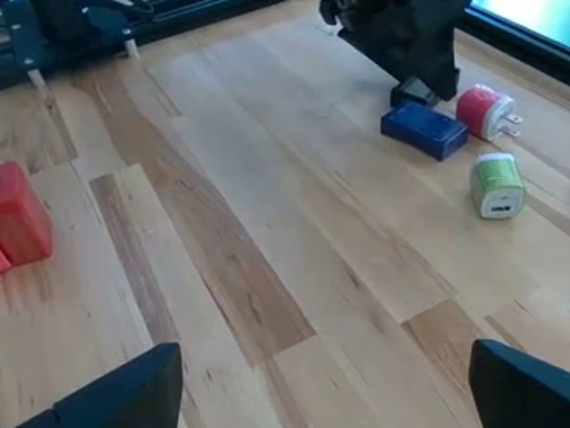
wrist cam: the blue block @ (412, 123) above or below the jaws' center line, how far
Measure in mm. 24 mm up relative to the gripper axis.
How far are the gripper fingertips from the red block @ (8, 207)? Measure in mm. I estimate 298 mm.
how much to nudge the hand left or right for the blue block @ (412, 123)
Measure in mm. Approximately 86 mm to the right.
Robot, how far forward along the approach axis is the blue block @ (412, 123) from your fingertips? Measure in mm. The blue block @ (412, 123): 322 mm.
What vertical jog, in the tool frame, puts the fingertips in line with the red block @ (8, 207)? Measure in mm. Move 21 mm down.
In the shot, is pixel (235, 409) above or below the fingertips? Pixel (235, 409) appears below the fingertips in the shot.
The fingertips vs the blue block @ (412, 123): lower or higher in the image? The fingertips are lower in the image.
